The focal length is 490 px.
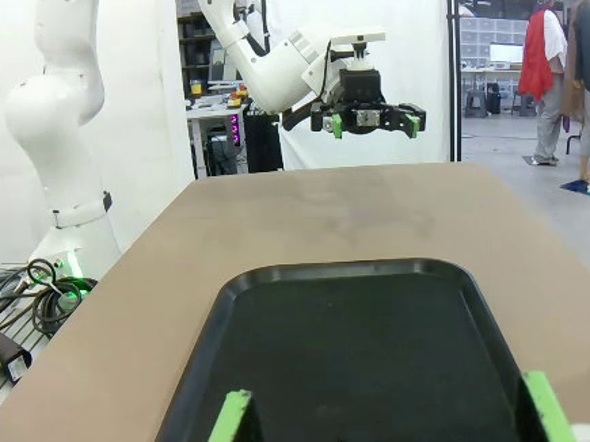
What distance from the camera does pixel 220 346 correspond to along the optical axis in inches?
16.87

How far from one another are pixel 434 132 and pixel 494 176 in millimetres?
1572

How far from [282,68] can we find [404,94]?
5.551 ft

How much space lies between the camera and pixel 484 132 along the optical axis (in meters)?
5.603

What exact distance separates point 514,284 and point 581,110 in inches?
154.43

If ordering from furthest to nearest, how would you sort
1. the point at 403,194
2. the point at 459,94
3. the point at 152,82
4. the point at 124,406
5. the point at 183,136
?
1. the point at 459,94
2. the point at 183,136
3. the point at 152,82
4. the point at 403,194
5. the point at 124,406

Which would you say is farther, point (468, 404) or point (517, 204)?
point (517, 204)

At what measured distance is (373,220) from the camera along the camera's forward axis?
682 millimetres

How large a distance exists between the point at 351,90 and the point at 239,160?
8.319 ft

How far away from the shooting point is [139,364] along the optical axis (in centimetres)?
41.2

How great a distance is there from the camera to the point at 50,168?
727 millimetres

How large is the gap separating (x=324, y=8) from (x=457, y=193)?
171.5cm

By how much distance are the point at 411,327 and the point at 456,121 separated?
7.039 feet

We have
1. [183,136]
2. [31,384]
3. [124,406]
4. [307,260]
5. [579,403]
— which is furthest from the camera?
[183,136]

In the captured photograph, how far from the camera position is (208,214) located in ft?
2.469

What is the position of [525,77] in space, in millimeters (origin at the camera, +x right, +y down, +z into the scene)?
(2128, -1366, 4010)

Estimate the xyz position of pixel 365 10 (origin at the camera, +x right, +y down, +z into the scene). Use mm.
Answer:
(321, -1023, 2160)

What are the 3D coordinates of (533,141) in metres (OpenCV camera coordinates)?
(2.764, -0.950, 5.084)

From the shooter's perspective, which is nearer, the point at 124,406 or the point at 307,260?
the point at 124,406

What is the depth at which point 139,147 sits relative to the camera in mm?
1799

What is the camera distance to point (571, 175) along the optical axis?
388.1cm

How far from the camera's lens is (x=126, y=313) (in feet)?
1.624

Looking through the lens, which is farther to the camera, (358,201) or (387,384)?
(358,201)
